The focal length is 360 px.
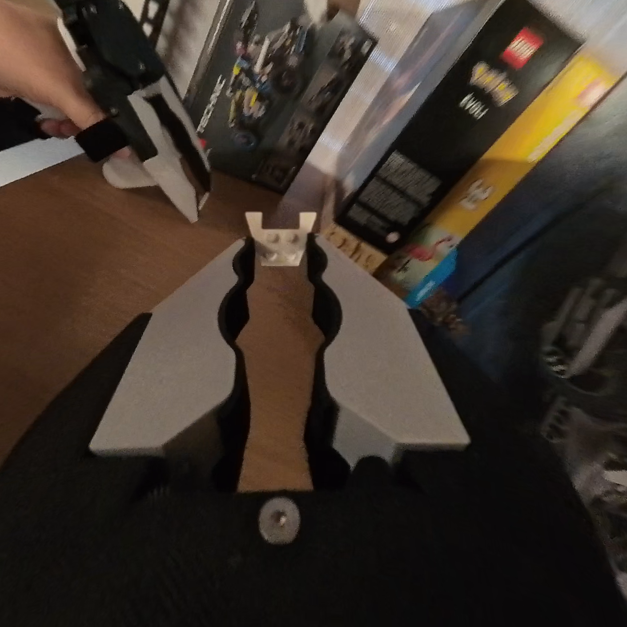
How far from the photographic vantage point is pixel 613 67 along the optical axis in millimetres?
525

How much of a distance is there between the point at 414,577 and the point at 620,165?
0.167 m

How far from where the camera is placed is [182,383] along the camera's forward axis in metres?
0.075

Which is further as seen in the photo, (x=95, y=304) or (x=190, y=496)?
(x=95, y=304)

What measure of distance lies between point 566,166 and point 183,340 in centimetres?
16.9

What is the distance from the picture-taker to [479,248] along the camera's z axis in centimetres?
18.0

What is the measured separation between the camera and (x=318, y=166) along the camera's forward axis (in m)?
0.596

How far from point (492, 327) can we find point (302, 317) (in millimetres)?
147

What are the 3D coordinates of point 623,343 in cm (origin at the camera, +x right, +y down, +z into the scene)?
(11.7, 0.9, 15.0)

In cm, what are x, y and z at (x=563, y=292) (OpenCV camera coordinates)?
(10.3, -1.1, 16.0)

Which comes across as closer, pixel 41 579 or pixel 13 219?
pixel 41 579

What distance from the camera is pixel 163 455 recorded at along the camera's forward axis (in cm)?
6.4

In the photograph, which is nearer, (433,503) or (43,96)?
(433,503)

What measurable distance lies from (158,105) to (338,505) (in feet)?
1.001

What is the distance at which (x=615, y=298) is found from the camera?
0.150m

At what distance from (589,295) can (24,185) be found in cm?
31.7

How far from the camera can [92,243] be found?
0.214 metres

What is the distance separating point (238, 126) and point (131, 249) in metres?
0.198

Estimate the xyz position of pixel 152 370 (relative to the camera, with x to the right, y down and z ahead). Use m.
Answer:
(-0.036, 0.012, 0.077)

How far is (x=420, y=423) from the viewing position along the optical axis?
72 mm

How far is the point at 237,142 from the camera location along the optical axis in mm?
361
